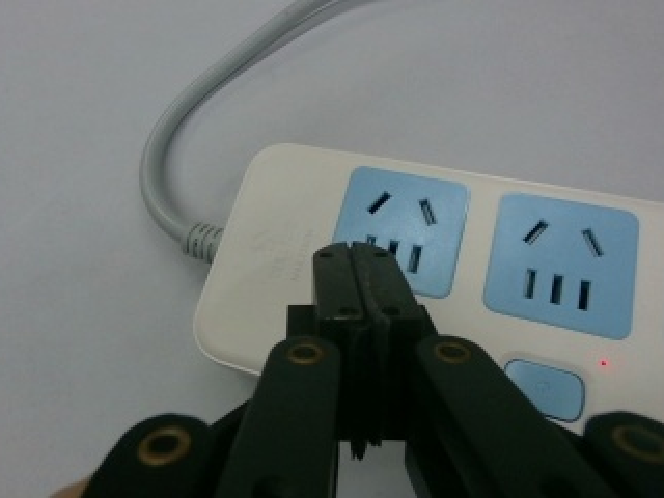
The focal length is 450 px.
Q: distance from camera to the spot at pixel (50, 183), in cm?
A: 18
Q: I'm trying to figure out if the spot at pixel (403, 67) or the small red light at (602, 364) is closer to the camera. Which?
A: small red light at (602, 364)
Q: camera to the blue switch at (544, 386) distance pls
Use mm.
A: 107
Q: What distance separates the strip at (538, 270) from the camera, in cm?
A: 12
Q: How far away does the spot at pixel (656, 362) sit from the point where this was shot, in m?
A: 0.11
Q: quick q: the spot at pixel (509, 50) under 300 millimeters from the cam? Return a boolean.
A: True
